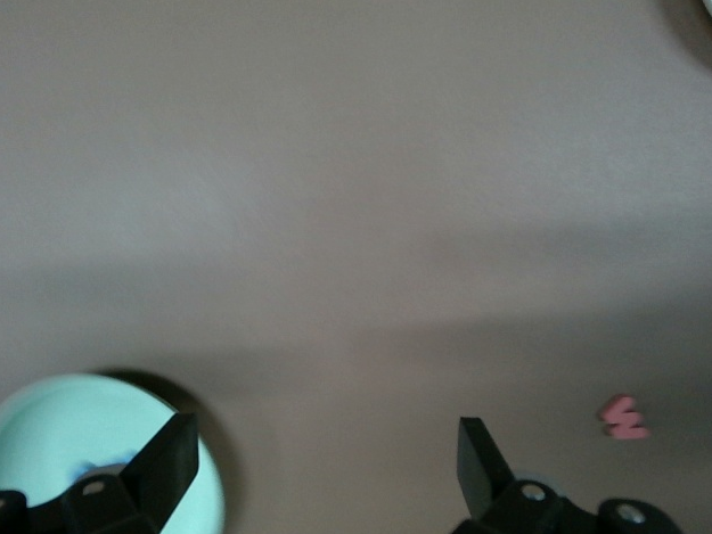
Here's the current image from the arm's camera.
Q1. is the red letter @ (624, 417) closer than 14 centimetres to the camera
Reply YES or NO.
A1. NO

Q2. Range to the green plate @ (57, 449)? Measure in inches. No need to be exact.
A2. Its depth is about 14 inches.

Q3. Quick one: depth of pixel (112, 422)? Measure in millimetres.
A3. I'd say 363 millimetres.

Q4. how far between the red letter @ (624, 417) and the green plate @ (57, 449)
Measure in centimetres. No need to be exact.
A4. It comes to 46 centimetres.

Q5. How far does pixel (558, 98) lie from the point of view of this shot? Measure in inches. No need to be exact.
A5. Pixel (558, 98) sits about 13 inches away.

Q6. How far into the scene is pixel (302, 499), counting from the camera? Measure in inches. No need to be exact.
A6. 14 inches from the camera.

